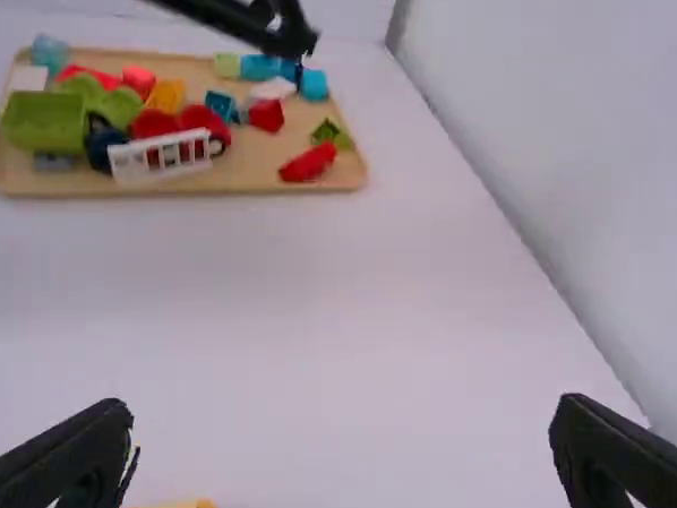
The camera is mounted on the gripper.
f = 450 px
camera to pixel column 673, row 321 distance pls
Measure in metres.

0.395 m.

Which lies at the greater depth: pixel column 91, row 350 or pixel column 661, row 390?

Pixel column 661, row 390.

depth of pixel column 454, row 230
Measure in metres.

0.508 m.

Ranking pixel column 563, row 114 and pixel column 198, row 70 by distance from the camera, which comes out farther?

Pixel column 198, row 70.

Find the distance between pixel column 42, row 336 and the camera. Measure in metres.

0.320 m.

